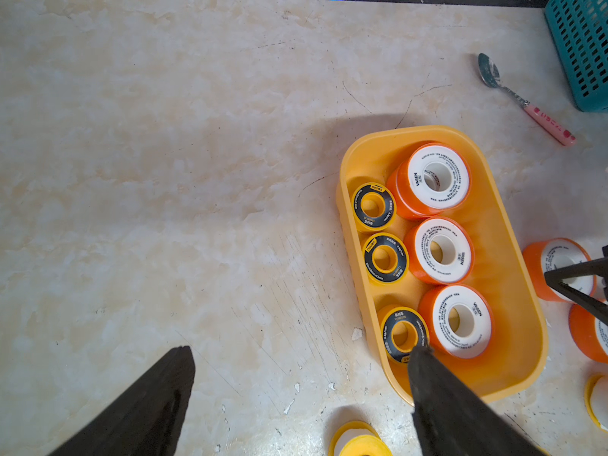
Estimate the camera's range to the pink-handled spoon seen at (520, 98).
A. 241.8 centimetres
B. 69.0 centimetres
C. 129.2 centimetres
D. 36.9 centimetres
D. 36.9 centimetres

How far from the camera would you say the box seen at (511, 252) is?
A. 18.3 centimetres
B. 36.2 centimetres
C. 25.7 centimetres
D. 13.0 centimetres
C. 25.7 centimetres

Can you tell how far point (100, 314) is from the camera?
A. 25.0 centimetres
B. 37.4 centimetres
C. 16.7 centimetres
A. 25.0 centimetres

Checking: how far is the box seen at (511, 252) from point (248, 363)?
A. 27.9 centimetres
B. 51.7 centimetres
A. 27.9 centimetres

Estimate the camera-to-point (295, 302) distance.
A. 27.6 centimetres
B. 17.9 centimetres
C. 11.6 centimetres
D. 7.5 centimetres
A. 27.6 centimetres

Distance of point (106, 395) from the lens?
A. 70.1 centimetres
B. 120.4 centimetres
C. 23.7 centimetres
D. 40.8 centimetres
C. 23.7 centimetres

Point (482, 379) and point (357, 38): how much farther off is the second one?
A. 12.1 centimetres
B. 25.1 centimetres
A. 12.1 centimetres

